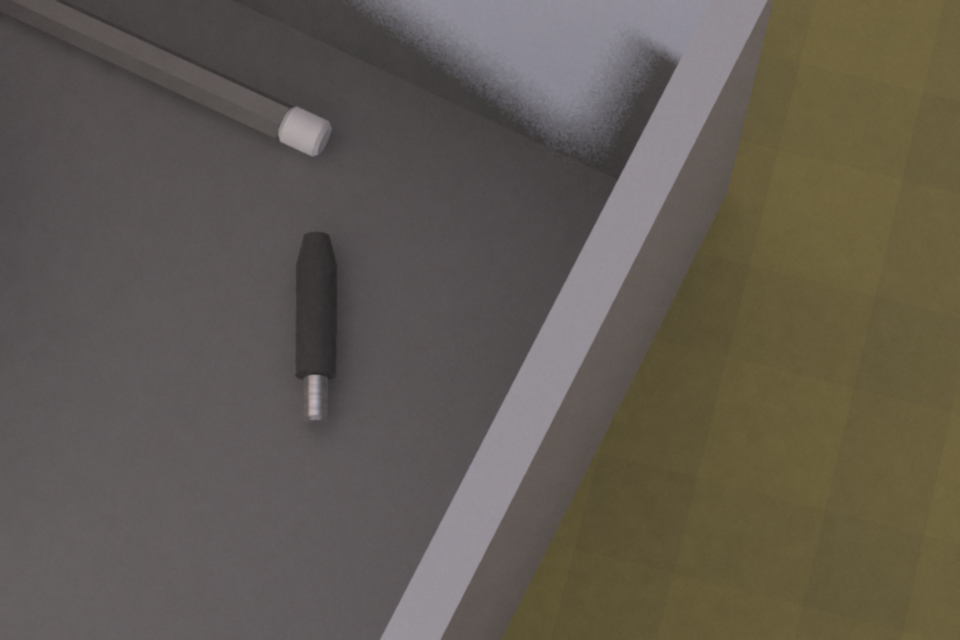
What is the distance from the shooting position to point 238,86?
0.706 meters

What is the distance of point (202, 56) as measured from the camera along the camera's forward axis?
718 mm

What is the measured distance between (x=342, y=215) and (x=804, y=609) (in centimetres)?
13.9

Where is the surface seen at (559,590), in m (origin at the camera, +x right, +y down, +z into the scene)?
(0.018, 0.060, 0.682)

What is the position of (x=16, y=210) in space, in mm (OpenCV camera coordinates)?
(-107, -25, 705)

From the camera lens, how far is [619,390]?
676 millimetres

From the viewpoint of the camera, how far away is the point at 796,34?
724mm

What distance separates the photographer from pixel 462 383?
69.3cm

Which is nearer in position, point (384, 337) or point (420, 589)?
point (420, 589)

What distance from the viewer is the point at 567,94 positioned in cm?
67.6

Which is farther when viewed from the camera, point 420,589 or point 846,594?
point 846,594

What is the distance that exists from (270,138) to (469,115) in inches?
1.83

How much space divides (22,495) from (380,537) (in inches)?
3.17

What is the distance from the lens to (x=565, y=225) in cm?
70.5

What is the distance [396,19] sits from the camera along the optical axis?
2.244 feet

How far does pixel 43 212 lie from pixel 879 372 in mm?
195

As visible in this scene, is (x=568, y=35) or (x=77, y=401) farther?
(x=77, y=401)
